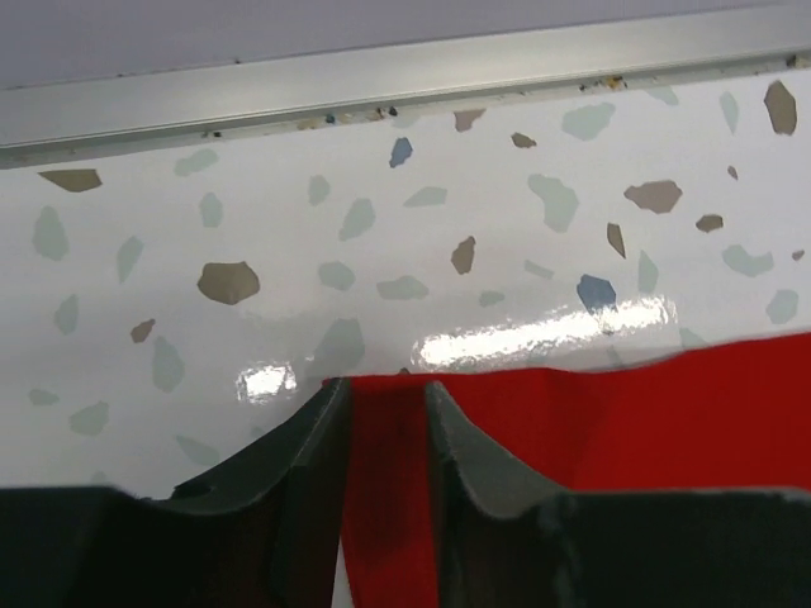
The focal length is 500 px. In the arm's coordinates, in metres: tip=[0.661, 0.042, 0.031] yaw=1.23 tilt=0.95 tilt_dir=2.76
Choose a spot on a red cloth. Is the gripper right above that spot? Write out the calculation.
Red cloth: pixel (714, 417)
Going straight down, the gripper lands at: (385, 387)
Error right in the image ≈ 0.112 m
Error up in the image ≈ -0.010 m
Image right, in the arm's axes = (cos(yaw), sin(yaw)) = (cos(1.23), sin(1.23)) = (0.334, 0.942)
Image up, in the arm's axes = (-sin(yaw), cos(yaw)) = (-0.942, 0.334)
Move = error right · image right + error up · image up = 0.112 · (0.334, 0.942) + (-0.010) · (-0.942, 0.334) = (0.047, 0.102) m
New position = tip + move = (0.661, 0.042) + (0.047, 0.102) = (0.708, 0.144) m
Distance to move = √(0.047² + 0.102²) = 0.112 m
Lined up (within 0.02 m)? 0.112 ≥ 0.02, so no
